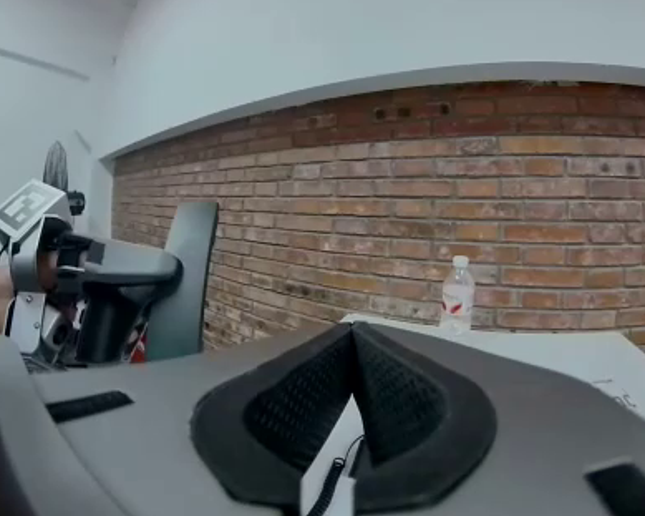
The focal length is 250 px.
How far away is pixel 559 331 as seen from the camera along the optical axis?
52.1 cm

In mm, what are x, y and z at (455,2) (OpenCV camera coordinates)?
(332, -640, 375)

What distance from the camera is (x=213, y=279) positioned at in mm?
1164

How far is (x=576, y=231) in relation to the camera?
46.4cm

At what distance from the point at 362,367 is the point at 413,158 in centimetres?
67.6

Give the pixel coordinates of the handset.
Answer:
(188, 274)

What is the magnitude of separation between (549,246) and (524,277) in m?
0.107

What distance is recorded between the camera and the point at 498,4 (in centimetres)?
32.5

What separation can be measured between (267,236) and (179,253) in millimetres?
737

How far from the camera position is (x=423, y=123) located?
61.2 centimetres

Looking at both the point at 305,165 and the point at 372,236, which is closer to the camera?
the point at 372,236

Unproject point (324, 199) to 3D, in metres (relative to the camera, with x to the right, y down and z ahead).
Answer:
(0.004, -0.190, 0.813)

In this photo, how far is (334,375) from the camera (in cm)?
10.4

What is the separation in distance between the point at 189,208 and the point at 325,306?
0.665 m

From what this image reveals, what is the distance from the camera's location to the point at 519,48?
339 millimetres

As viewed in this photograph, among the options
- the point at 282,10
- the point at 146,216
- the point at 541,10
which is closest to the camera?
the point at 541,10

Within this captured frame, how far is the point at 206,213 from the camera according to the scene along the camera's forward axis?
253 mm

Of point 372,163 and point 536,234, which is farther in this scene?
point 372,163
